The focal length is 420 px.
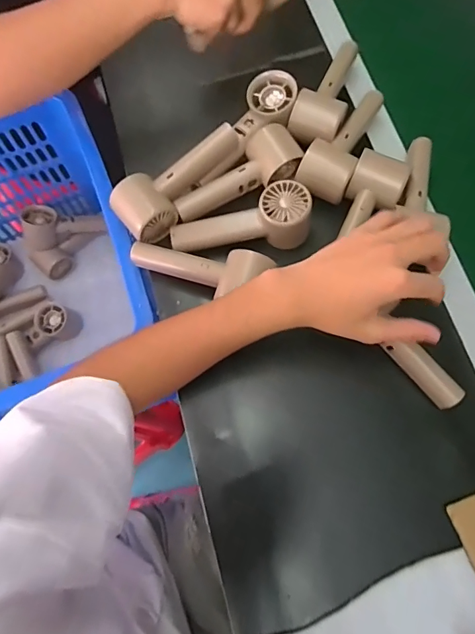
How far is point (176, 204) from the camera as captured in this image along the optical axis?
476 mm

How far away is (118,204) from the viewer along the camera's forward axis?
456 millimetres

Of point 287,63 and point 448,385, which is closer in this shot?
point 448,385

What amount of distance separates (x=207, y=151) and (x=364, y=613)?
1.589 feet

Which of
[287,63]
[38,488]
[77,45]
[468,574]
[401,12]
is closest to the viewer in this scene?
[38,488]

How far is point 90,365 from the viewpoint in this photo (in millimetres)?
374

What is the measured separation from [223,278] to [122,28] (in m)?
0.291

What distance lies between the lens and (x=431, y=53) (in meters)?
0.644

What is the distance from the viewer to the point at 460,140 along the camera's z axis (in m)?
0.635

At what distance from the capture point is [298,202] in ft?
1.445

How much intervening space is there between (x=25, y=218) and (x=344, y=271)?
1.954 ft

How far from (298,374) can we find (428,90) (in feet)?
1.577

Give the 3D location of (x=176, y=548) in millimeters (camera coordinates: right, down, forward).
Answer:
(-74, 284, 517)

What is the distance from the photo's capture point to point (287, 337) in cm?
58.0

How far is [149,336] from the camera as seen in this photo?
38.1 cm

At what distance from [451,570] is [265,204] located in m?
0.392

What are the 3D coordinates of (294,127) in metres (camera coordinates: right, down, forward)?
(0.065, -0.219, 0.486)

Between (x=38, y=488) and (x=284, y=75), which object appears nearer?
(x=38, y=488)

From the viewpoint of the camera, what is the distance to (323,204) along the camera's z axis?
50.0 cm

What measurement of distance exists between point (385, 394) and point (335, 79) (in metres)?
0.390

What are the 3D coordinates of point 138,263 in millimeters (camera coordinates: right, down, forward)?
(-108, -59, 461)

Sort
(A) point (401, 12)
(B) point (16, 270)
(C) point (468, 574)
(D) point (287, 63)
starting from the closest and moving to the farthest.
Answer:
(C) point (468, 574) → (D) point (287, 63) → (A) point (401, 12) → (B) point (16, 270)
